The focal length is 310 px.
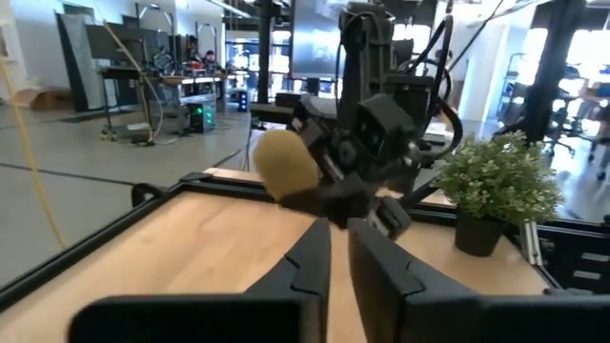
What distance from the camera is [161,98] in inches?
186.84

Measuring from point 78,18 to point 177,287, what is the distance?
6.292 metres

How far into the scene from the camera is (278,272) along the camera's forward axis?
6.7 cm

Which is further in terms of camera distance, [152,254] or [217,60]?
[217,60]

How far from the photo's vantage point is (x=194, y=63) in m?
5.168

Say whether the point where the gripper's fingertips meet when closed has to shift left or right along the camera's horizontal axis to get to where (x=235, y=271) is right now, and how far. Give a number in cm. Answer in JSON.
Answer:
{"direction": "left", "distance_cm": 11.9}

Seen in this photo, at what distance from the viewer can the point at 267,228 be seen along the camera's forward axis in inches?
23.54

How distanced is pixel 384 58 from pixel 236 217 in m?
0.407

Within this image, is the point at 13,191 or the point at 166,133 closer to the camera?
the point at 13,191

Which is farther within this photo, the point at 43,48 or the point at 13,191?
the point at 43,48

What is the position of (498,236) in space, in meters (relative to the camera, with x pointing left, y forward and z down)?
(-0.334, 0.533, 0.109)

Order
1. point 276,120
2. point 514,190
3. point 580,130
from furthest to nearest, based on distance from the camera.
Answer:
point 580,130
point 276,120
point 514,190

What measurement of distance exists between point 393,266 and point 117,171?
12.093 feet

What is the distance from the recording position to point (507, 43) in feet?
14.234

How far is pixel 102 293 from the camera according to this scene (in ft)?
1.323

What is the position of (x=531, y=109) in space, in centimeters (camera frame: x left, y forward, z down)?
(-41.1, 56.1, -12.0)

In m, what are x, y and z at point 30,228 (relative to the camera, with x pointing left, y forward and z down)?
(1.883, 2.072, 0.364)

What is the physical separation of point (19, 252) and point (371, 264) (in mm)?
2514

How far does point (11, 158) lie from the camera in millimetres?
3287

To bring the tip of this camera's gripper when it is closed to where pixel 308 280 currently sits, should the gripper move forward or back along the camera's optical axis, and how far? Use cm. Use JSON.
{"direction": "back", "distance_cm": 4.6}

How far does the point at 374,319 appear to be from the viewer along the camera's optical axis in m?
0.075

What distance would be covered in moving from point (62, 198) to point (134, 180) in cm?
59.8

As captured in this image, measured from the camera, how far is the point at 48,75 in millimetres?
5286

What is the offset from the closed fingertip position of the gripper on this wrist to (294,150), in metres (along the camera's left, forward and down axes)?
(0.021, 0.143, -0.039)

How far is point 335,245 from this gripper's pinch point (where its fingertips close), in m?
0.463

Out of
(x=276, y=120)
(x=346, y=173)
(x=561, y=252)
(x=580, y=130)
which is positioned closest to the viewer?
(x=346, y=173)

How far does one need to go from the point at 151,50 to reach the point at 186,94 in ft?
2.627
